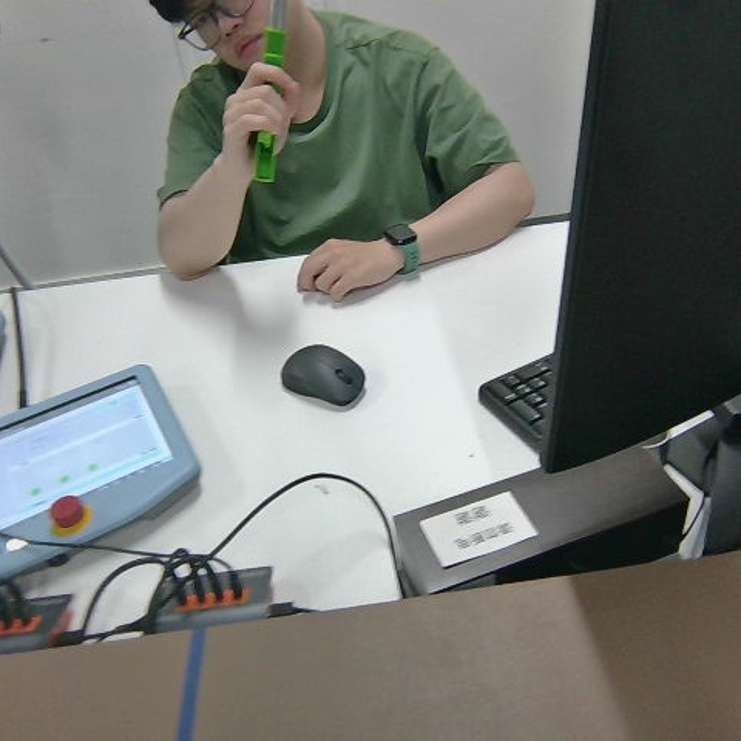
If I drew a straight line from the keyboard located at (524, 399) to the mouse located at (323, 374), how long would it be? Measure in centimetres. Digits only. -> 22.3
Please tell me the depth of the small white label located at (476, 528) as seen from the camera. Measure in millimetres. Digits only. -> 559
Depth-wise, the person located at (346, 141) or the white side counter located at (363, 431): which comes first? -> white side counter
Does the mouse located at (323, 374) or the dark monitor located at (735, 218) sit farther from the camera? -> mouse
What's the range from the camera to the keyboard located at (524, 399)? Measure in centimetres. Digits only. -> 74.8
